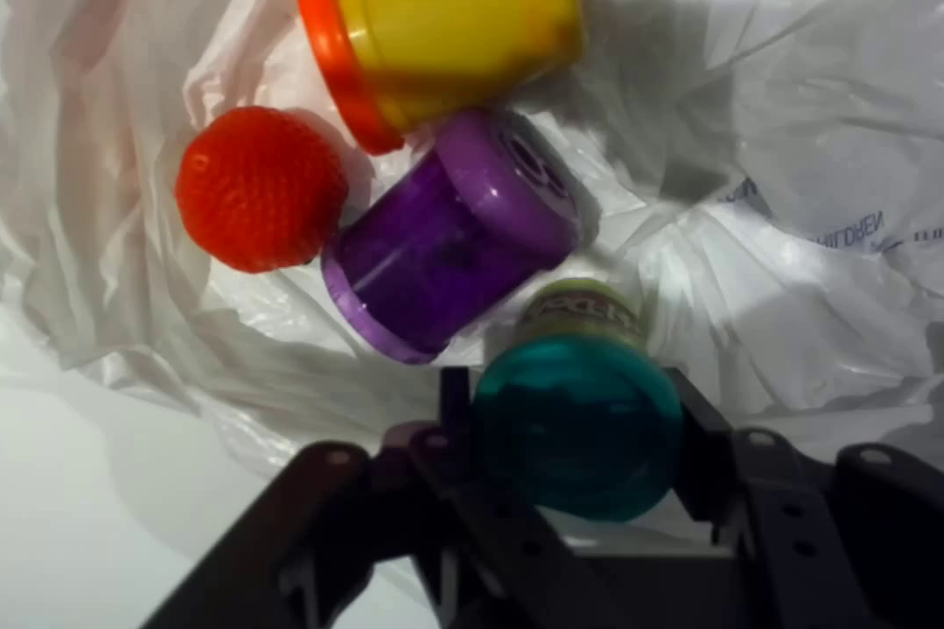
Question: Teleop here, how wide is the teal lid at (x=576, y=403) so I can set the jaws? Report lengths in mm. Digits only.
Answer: 46

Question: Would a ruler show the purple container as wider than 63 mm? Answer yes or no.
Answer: no

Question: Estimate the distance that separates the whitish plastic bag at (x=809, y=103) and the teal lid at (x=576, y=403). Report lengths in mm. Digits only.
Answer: 93

